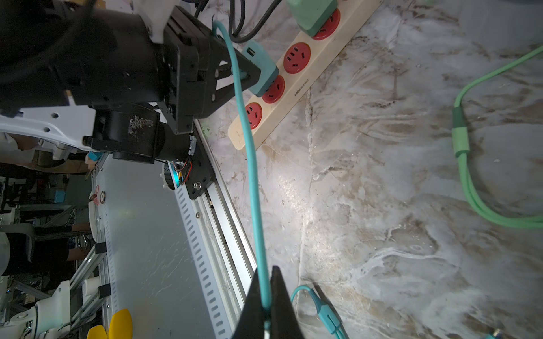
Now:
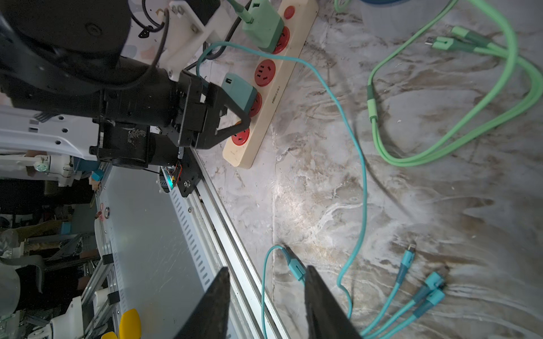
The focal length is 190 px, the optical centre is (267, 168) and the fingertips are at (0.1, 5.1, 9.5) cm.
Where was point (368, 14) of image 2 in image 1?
[471, 13]
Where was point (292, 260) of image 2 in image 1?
[323, 306]
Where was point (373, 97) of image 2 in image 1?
[463, 125]
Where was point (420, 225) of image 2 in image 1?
[514, 302]
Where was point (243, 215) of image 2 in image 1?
[263, 235]
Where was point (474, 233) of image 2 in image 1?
out of view
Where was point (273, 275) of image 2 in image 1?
[296, 314]
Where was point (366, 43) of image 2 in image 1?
[457, 50]
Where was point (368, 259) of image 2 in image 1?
[430, 327]
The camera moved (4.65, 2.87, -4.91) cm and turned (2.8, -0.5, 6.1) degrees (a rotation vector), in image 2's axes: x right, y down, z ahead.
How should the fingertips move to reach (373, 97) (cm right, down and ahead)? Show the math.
Match in image 1: (463, 125)
Lens distortion: small
Without the rotation = (463, 125) rotated by (-2.8, 0.5, -6.1) degrees = (459, 114)
Parallax in x = 459 − 373 = 86 px
Pixels from centre = 459 − 267 = 192 px
Depth = (focal length × move right − pixels from centre × move ahead) ÷ parallax = (190 × 4.65 − 192 × (-4.91)) ÷ 86 = (883.5 − (-942.72)) ÷ 86 = 1826.22 ÷ 86 = 21.2 cm
Right of the camera ≈ 11.7 cm
Down from the camera ≈ -7.4 cm
Offset = (right, down, depth) − fingertips = (11.7, -7.4, 21.2) − (0.1, 5.1, 9.5) = (11.6, -12.5, 11.7) cm
Would the fingertips close on that exact spot? no
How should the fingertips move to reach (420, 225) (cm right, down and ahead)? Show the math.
Match in image 1: (514, 302)
Lens distortion: small
Without the rotation = (514, 302) rotated by (-2.8, 0.5, -6.1) degrees = (541, 289)
Parallax in x = 541 − 420 = 121 px
Pixels from centre = 541 − 267 = 274 px
Depth = (focal length × move right − pixels from centre × move ahead) ÷ parallax = (190 × 4.65 − 274 × (-4.91)) ÷ 121 = (883.5 − (-1345.34)) ÷ 121 = 2228.84 ÷ 121 = 18.4 cm
Right of the camera ≈ 14.8 cm
Down from the camera ≈ 5.1 cm
Offset = (right, down, depth) − fingertips = (14.8, 5.1, 18.4) − (0.1, 5.1, 9.5) = (14.7, 0.0, 8.9) cm
Would the fingertips close on that exact spot? no
